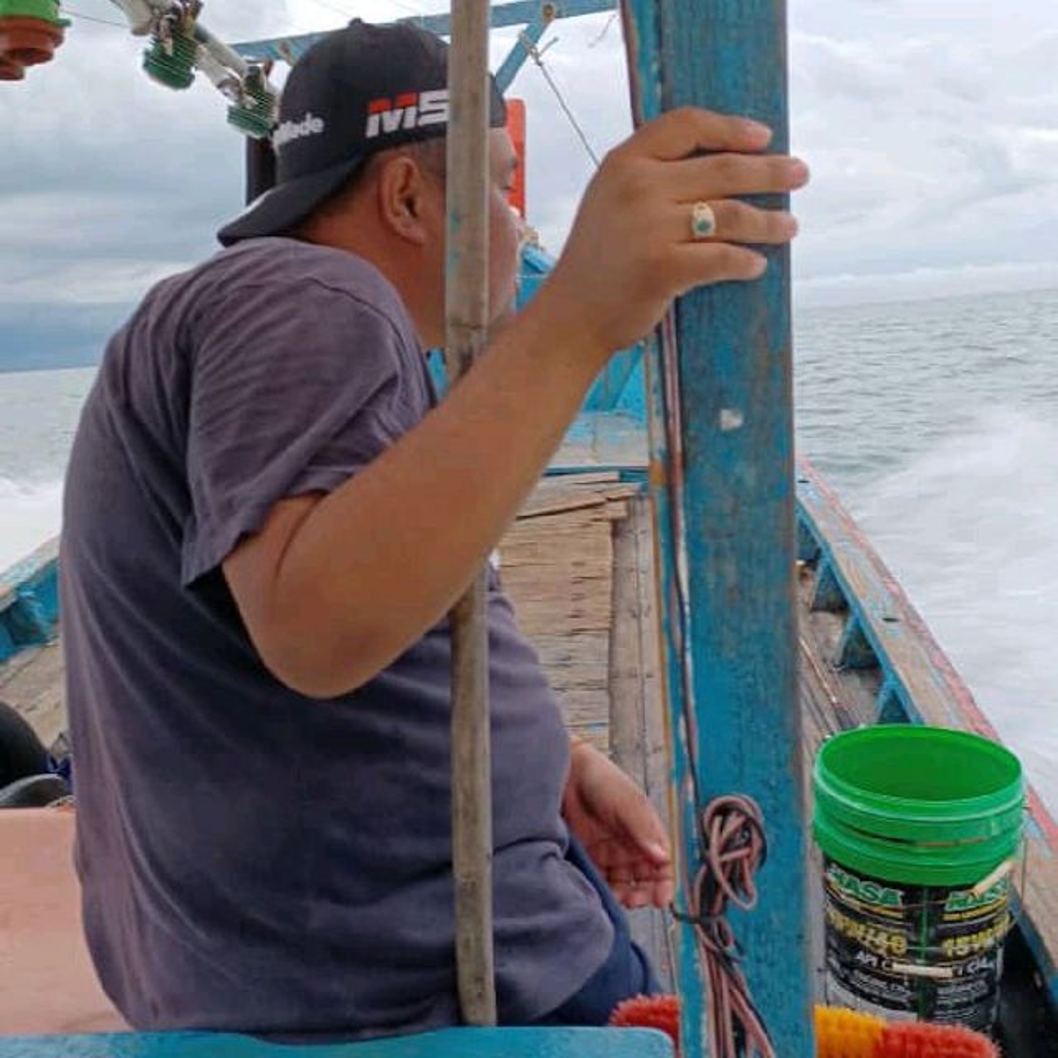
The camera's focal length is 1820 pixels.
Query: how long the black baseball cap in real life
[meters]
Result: 0.27 meters
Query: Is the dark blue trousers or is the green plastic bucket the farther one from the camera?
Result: the green plastic bucket
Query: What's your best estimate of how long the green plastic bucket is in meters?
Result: 0.37 meters
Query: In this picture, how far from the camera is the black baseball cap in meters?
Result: 1.64 meters
